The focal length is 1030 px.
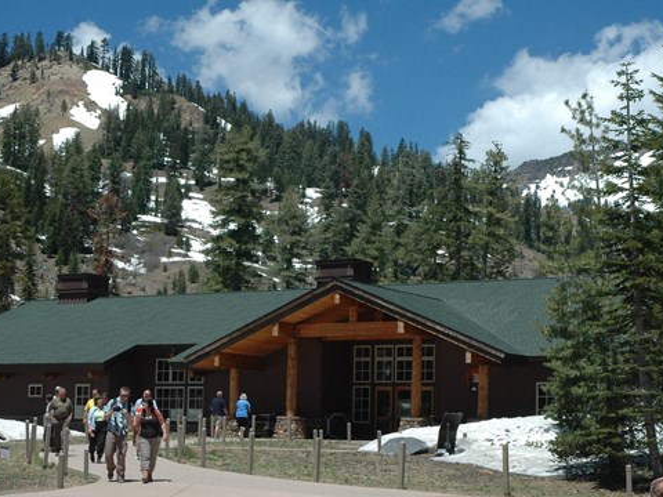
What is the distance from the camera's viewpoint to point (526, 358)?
30118 mm

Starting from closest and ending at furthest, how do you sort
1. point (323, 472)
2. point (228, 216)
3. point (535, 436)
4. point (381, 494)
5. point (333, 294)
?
point (381, 494)
point (323, 472)
point (535, 436)
point (333, 294)
point (228, 216)

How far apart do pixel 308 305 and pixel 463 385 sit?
5448 mm

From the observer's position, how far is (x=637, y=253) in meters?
21.9

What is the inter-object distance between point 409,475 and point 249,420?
12.7 m

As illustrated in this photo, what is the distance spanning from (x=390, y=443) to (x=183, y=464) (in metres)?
6.02

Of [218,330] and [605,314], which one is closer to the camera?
[605,314]

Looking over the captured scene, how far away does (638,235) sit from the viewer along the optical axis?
21599mm

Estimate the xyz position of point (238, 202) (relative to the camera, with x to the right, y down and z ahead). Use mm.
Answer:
(-5434, -2698, 59991)

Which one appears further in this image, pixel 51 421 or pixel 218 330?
pixel 218 330

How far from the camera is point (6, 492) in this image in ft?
57.0

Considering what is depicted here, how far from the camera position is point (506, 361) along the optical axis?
29058mm

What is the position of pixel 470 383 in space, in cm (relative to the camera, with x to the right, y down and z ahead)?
(427, 415, 3165)

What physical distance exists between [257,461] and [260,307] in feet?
54.2

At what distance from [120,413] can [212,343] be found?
48.0 ft

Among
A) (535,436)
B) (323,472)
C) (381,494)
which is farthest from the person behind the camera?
(535,436)

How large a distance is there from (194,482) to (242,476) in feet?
6.14

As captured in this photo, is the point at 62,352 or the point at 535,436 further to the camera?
the point at 62,352

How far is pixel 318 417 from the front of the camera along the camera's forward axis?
33721 millimetres

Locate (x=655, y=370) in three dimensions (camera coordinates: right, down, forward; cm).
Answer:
(664, 250, 2105)

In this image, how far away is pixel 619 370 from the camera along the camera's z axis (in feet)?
70.8

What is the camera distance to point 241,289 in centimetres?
5971

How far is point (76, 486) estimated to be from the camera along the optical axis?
18.0 meters
